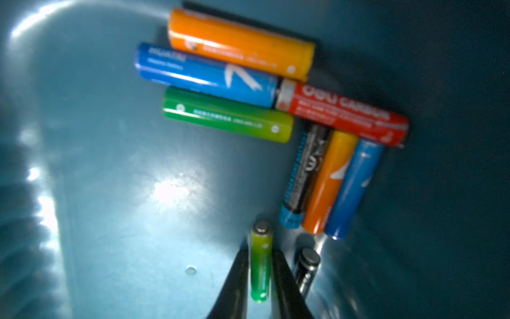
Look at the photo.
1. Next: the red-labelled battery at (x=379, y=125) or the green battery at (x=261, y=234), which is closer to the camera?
The red-labelled battery.
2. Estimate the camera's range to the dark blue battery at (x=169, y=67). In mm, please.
56 mm.
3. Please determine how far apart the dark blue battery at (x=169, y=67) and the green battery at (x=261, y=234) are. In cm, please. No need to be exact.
7 cm.
